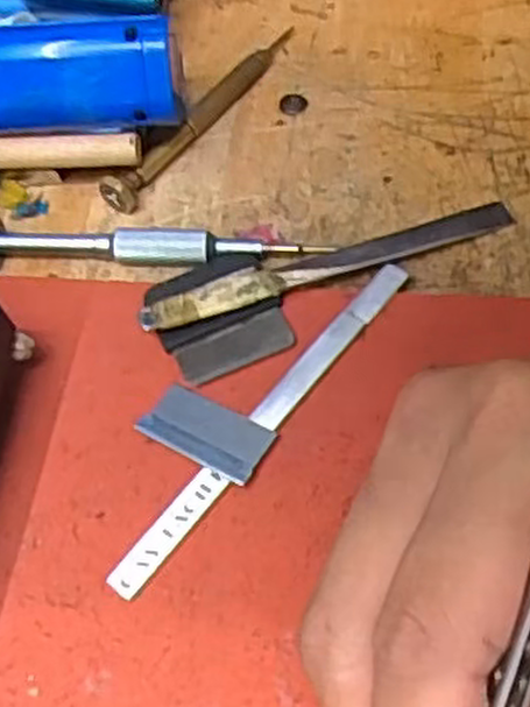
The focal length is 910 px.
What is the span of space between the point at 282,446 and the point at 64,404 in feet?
0.219

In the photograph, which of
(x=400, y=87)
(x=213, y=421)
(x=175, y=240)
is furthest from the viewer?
(x=400, y=87)

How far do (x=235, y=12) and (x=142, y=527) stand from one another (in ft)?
0.732

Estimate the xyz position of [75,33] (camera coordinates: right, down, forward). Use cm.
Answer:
(-6.1, -10.3, 28.9)

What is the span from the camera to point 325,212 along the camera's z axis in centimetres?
30.7

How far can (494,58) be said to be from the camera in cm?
33.9

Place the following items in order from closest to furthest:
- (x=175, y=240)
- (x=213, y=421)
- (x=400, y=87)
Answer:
(x=213, y=421), (x=175, y=240), (x=400, y=87)

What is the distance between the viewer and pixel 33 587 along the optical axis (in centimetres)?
24.2

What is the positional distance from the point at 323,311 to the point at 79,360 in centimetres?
7.6

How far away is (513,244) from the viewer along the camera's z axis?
292mm

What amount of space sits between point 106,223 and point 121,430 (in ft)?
0.278

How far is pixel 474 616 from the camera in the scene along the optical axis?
149 millimetres

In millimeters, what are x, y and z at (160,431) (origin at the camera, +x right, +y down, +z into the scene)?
(-30, 22, 261)

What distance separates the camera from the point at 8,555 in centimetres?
24.7

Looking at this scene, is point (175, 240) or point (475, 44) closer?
point (175, 240)

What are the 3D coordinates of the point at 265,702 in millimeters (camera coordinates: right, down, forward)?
(0, 83, 221)

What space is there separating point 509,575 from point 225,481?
11.3cm

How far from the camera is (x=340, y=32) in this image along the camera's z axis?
13.97 inches

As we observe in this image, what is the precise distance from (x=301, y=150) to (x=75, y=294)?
96mm

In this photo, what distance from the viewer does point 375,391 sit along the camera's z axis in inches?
10.36

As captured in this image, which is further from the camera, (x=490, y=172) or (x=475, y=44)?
(x=475, y=44)

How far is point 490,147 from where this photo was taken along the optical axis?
31.6 centimetres
